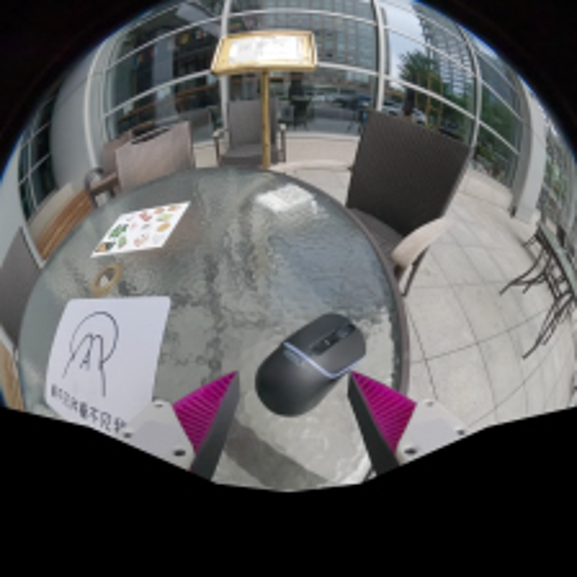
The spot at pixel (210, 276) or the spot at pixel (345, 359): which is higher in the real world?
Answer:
the spot at pixel (345, 359)
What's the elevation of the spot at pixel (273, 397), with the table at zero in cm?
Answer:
approximately 1.9cm
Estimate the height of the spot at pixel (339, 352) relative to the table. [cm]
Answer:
approximately 3.0cm
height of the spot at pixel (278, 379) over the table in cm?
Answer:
approximately 3.0cm
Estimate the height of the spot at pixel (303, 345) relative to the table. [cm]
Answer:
approximately 3.7cm
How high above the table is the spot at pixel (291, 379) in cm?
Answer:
approximately 3.3cm
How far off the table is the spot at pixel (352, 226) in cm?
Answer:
approximately 0.0cm
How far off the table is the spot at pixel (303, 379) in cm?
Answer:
approximately 3.4cm
